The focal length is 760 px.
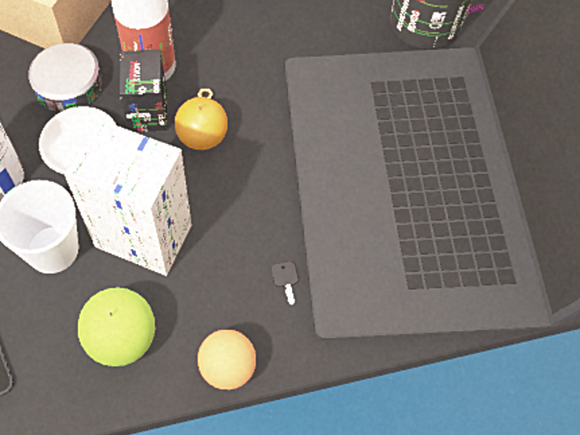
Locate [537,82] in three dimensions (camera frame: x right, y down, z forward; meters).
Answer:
(0.260, -0.143, 0.831)

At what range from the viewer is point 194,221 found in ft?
2.774

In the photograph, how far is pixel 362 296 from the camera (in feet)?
2.645

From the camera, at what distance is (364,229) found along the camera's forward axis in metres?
0.840

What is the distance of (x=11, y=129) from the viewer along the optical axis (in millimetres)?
884

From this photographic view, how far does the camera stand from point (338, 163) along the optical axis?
2.867ft

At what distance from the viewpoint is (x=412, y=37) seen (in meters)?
0.947

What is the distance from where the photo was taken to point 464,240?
84.0 cm

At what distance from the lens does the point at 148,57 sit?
84.3 centimetres

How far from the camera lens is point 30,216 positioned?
0.797 meters
